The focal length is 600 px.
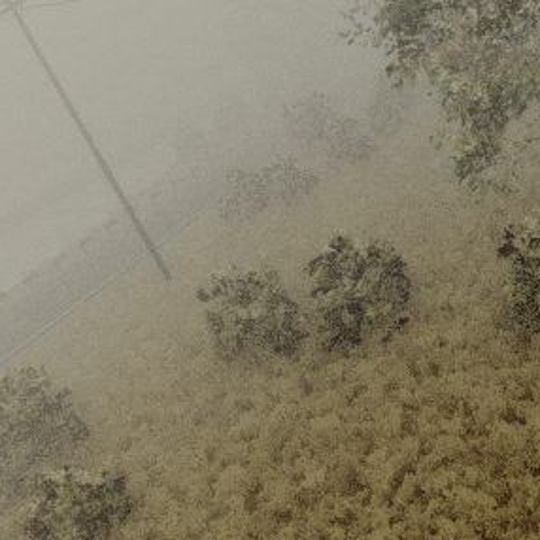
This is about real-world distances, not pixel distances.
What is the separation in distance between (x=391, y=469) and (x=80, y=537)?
262 inches

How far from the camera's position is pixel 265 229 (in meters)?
27.8

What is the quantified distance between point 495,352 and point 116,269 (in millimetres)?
23551

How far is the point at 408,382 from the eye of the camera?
44.6ft

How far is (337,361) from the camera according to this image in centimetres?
1577

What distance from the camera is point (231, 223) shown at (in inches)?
1219

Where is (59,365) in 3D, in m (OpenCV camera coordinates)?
(-7.92, 3.70, 24.33)

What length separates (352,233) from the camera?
22934 mm

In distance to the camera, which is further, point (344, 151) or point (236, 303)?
point (344, 151)

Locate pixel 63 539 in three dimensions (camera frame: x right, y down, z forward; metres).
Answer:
(-4.16, 5.54, 12.88)

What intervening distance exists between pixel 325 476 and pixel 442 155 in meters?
17.8

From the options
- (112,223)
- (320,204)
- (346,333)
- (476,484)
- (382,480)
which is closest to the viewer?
(476,484)

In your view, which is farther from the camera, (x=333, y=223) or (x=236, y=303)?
(x=333, y=223)

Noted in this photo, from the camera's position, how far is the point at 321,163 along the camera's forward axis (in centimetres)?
3407

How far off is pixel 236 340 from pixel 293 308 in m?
2.15

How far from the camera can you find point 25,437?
1690 cm

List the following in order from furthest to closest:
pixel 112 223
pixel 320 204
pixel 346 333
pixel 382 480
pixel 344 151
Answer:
pixel 112 223 → pixel 344 151 → pixel 320 204 → pixel 346 333 → pixel 382 480

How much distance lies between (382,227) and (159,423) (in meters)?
10.5

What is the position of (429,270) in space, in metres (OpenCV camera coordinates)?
(4.86, 0.04, 17.74)

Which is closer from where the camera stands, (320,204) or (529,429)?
(529,429)
